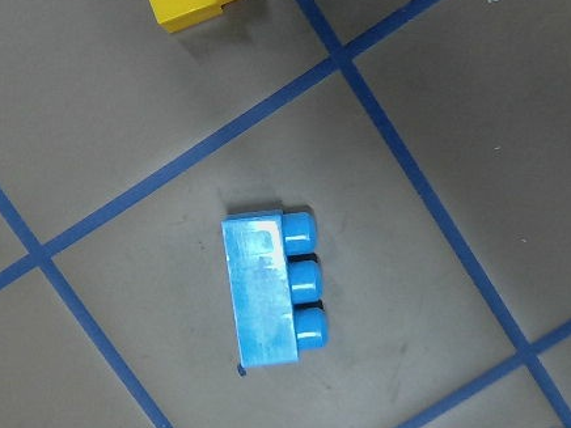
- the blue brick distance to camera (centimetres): 38.1
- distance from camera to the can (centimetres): Not found.
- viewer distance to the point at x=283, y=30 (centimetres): 39.1
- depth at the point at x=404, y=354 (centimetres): 41.5
